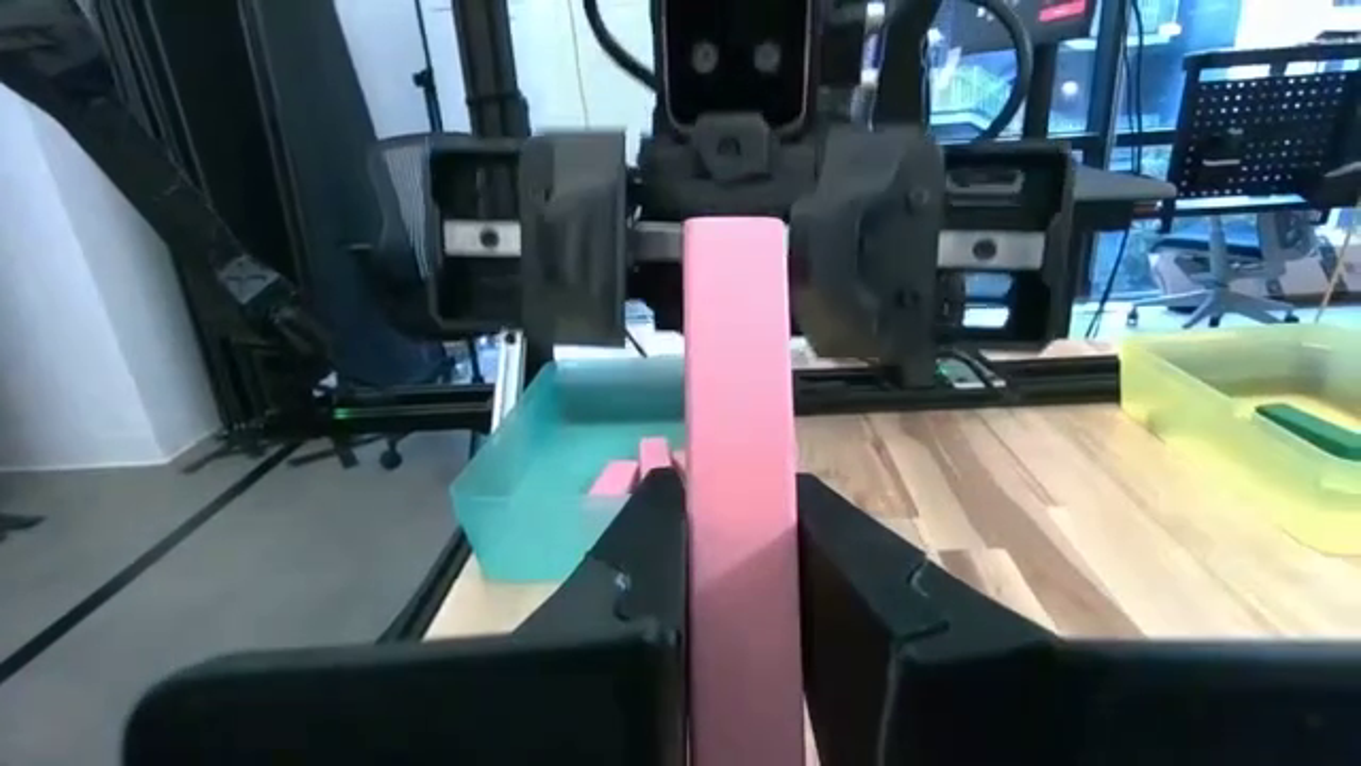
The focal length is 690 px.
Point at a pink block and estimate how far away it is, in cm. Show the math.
Location: (741, 469)
Edge pixels: (686, 493), (795, 490)
Apparent size = √((795 - 686)² + (493 - 490)²) = 109 px
True size ≈ 1.4 cm
Distance = focal length × true size / apparent size = 690 × 1.4 / 109 = 8.9 cm
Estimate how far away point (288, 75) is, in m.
2.275
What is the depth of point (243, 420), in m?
3.031
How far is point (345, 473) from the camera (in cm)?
257.2
